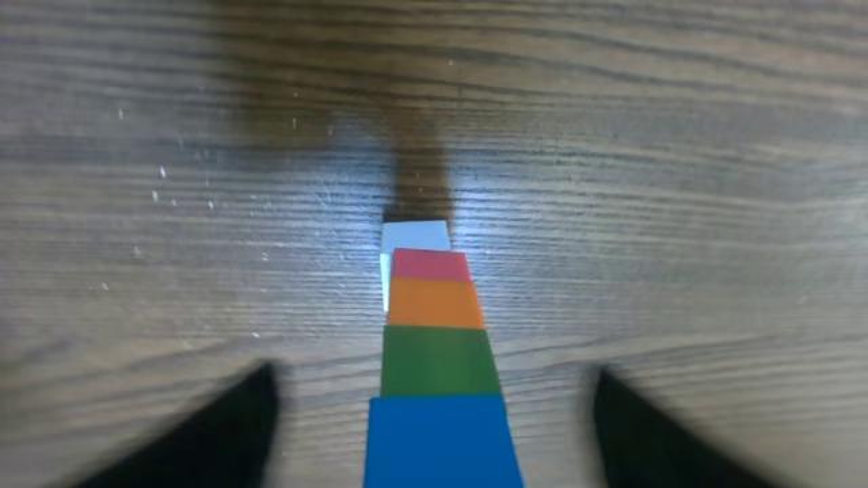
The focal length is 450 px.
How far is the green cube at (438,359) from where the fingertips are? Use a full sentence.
The separation between the fingertips and the green cube at (438,359) measures 0.010m.
